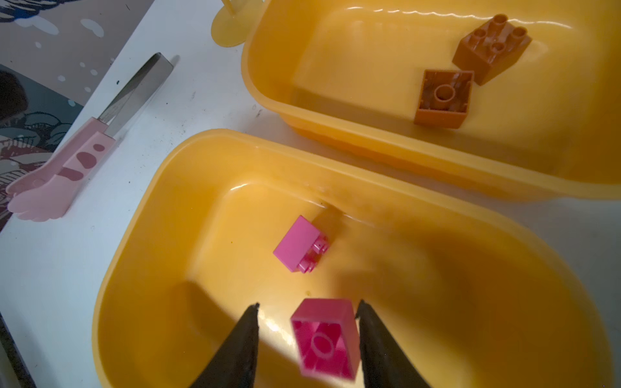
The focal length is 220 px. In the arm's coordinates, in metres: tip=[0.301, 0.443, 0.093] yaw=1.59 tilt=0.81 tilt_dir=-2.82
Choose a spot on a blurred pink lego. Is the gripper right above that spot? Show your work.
Blurred pink lego: pixel (324, 337)
Spot straight below the gripper: (325, 305)
Error right in the image ≈ 0.000 m
Error up in the image ≈ -0.015 m
Image right, in the arm's axes = (cos(yaw), sin(yaw)) = (cos(1.59), sin(1.59)) = (-0.019, 1.000)
Image up, in the arm's axes = (-sin(yaw), cos(yaw)) = (-1.000, -0.019)
Move = error right × image right + error up × image up = 0.000 × (-0.019, 1.000) + (-0.015) × (-1.000, -0.019) = (0.015, 0.000) m
Target = tip + move = (0.301, 0.443) + (0.015, 0.000) = (0.316, 0.443) m
Distance to move = √(0.015² + 0.000²) = 0.015 m
Lined up (within 0.02 m)? 0.015 < 0.02, so yes
